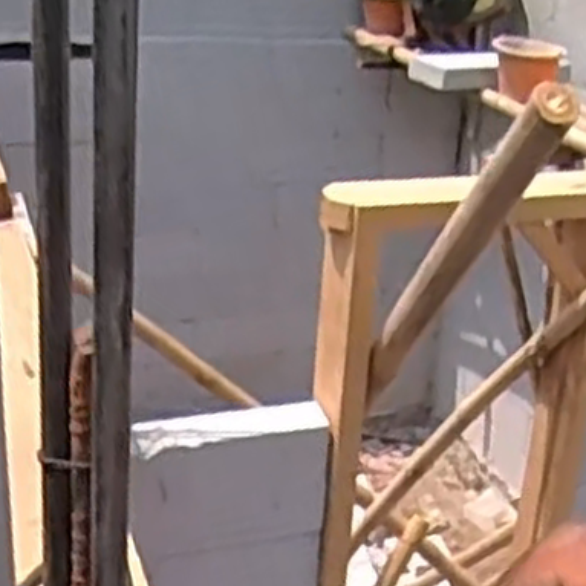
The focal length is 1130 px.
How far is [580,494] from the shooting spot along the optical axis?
1976mm

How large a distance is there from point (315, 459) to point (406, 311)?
0.298 m

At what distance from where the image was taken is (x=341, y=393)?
1665 millimetres

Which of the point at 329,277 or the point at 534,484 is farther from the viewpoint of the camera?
the point at 534,484

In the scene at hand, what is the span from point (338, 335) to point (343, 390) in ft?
0.281

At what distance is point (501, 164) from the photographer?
128.9 cm

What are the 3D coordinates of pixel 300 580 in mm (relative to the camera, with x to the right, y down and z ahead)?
(12, 448, 1744)

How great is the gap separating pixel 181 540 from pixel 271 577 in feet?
0.524

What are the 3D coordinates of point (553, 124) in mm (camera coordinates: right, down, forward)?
(281, -182, 1202)

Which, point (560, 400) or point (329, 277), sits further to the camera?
point (560, 400)

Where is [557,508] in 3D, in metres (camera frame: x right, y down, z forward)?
(0.457, 0.373, 1.898)

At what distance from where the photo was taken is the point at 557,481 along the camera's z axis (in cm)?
188.7

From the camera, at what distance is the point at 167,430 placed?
5.388 feet

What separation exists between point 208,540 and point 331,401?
0.273 m

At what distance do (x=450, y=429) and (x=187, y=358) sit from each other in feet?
2.199

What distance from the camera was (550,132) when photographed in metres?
1.224

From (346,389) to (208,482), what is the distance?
0.241m

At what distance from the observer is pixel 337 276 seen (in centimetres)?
162.3

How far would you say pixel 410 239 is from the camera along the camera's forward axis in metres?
1.560

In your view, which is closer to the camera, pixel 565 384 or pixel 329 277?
pixel 329 277

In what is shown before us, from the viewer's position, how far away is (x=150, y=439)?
1635 mm
